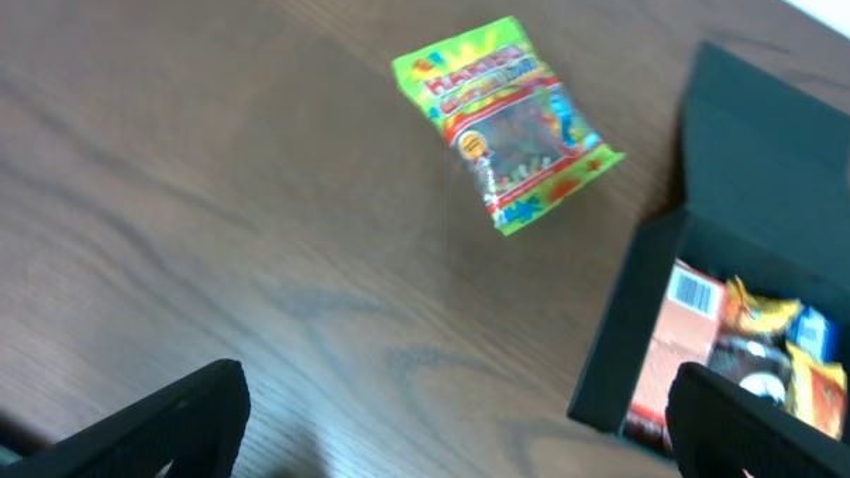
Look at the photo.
1. does the gripper need to shift left to line up with the box at (768, 226)
Nope
2. Still short of the box at (768, 226) after the jaws advance 4.5 inches straight ahead?
Yep
